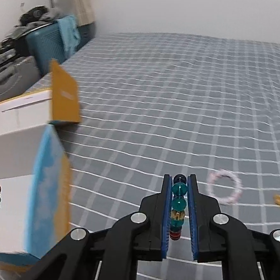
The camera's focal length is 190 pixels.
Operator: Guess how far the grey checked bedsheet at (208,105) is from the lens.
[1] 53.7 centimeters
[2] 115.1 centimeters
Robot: 1
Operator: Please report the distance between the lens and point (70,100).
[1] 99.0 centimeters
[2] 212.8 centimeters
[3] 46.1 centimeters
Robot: 3
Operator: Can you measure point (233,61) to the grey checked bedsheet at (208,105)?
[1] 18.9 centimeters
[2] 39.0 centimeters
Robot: 2
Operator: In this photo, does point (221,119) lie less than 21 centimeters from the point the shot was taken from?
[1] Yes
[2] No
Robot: 2
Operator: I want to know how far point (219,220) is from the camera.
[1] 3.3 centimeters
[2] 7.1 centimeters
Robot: 2
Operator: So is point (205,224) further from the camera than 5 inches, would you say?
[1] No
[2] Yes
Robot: 1
